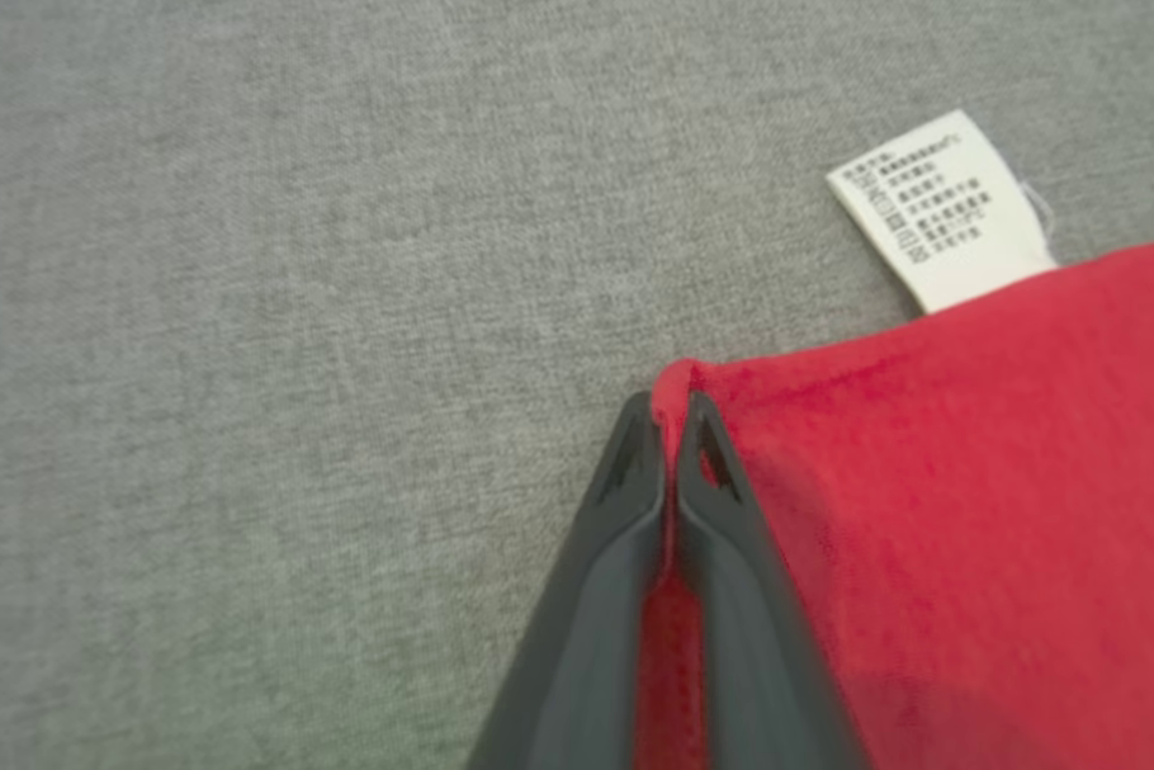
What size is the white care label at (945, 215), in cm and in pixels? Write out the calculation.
Physical size: about 2.9 cm
Edges: (904, 134), (984, 293)
Size in the image = sqrt((984 - 904)^2 + (293 - 134)^2) = 178 px
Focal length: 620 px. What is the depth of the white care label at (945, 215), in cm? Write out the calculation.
Distance from the camera = focal length * physical size / size in the image = 620 * 2.9 / 178 = 10.1 cm
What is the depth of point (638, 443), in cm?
8.7
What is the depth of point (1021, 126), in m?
0.10
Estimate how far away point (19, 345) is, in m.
0.09
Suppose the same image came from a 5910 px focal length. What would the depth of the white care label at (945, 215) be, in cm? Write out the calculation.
Distance from the camera = focal length * physical size / size in the image = 5910 * 2.9 / 178 = 96.3 cm
